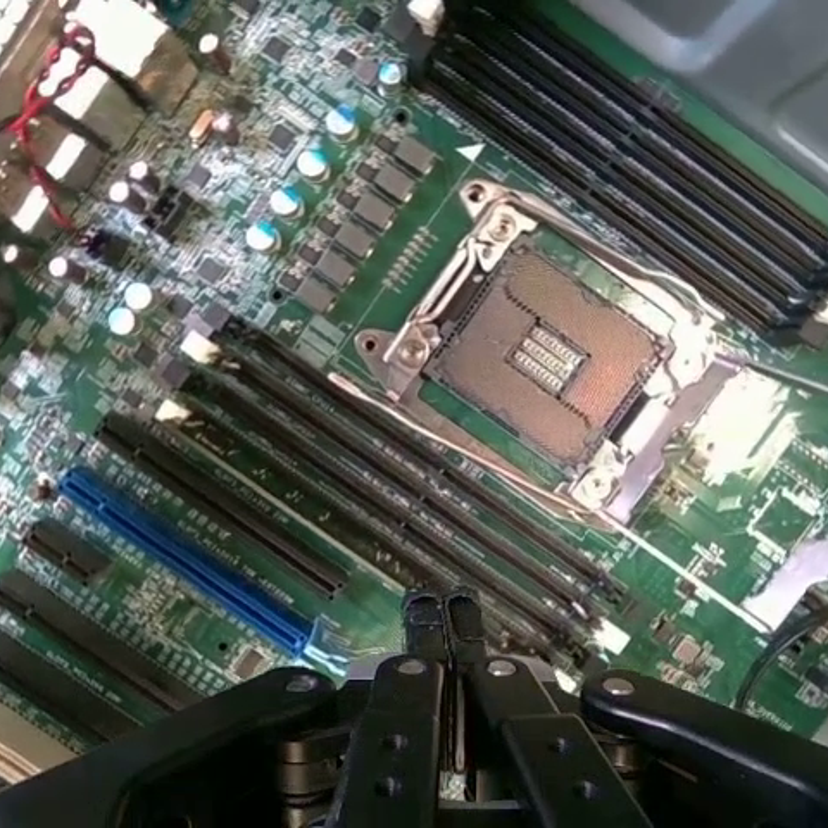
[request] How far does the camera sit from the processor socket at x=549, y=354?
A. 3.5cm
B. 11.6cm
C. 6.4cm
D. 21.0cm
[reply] D
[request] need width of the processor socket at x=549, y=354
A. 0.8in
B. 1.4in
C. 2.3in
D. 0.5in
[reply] C
